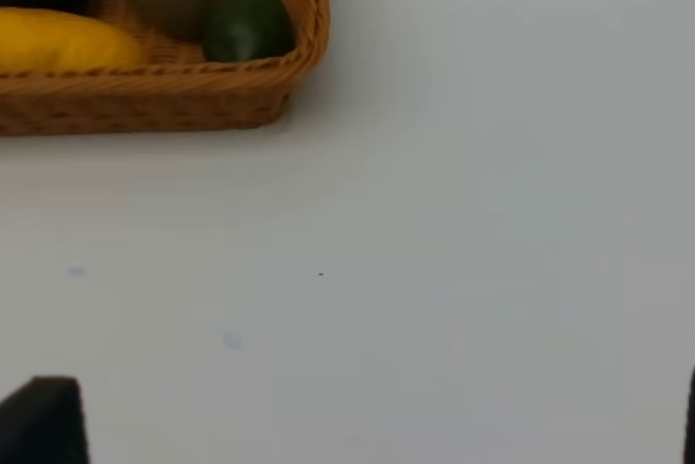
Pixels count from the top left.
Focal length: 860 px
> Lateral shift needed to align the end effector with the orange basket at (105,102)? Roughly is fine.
Left by 14 centimetres
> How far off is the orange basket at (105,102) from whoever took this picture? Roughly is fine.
48 centimetres
